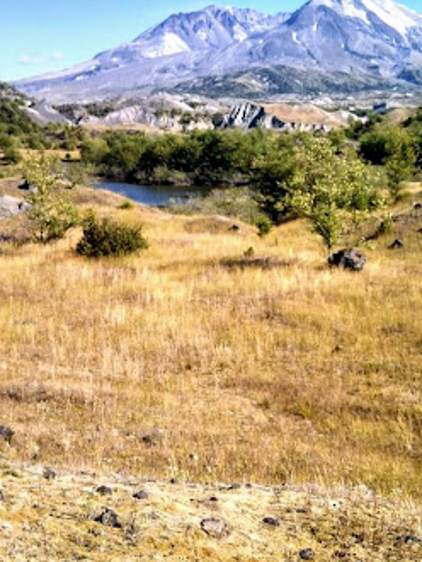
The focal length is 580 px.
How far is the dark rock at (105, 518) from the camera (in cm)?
444.3
